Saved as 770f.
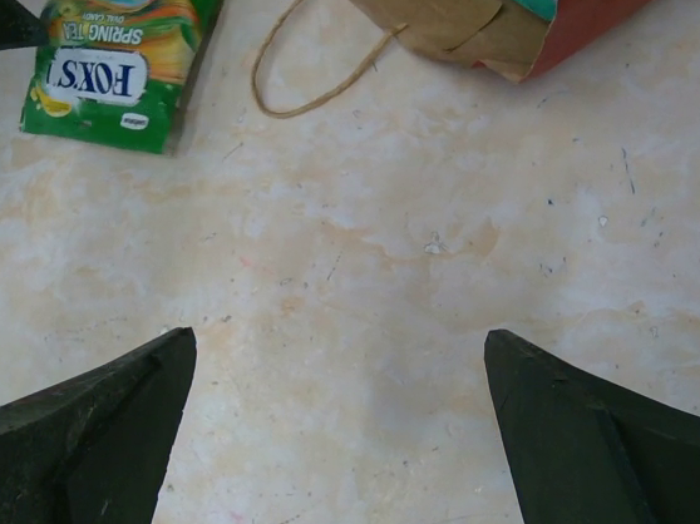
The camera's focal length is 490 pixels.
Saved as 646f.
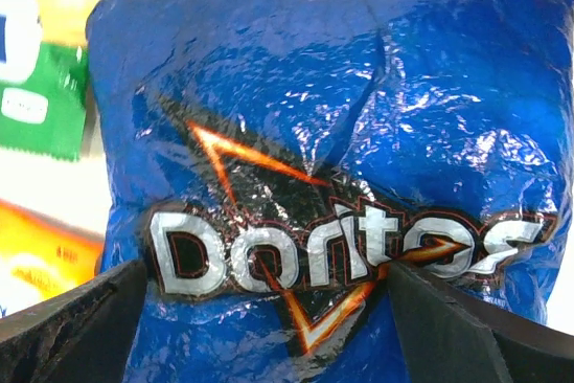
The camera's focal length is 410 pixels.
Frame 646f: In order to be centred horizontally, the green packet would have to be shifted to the right.
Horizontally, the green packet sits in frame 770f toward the left.
